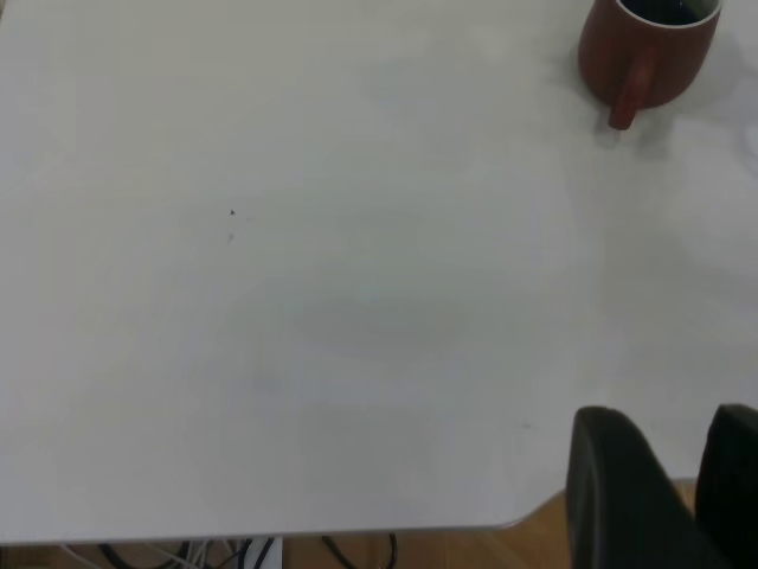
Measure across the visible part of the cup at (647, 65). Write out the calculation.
Real size ~ 9.1 cm
Opposite edges: (578, 65), (701, 65)
Apparent size = 701 - 578 = 123 px
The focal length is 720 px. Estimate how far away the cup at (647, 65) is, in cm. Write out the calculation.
Depth = focal length * real size / apparent size = 720 * 9.1 / 123 = 53.3 cm
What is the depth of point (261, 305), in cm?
51.3
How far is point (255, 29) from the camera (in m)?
0.625
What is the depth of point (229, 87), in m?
0.598
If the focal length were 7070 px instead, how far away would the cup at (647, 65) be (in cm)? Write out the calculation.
Depth = focal length * real size / apparent size = 7070 * 9.1 / 123 = 523.1 cm
